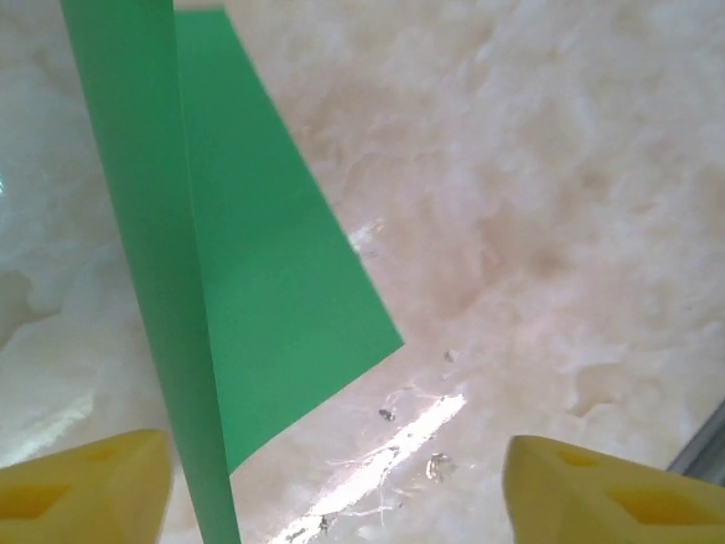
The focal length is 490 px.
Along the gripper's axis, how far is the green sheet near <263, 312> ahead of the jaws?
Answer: Roughly 12.8 cm ahead of the tips.
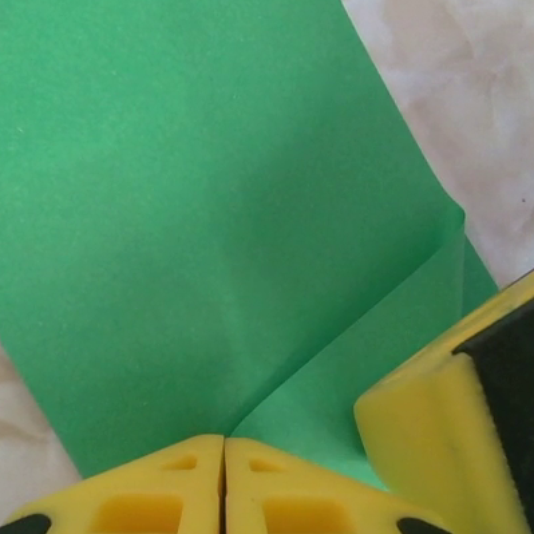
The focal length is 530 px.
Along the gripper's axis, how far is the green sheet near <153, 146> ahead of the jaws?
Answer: Roughly 3.0 cm ahead of the tips.
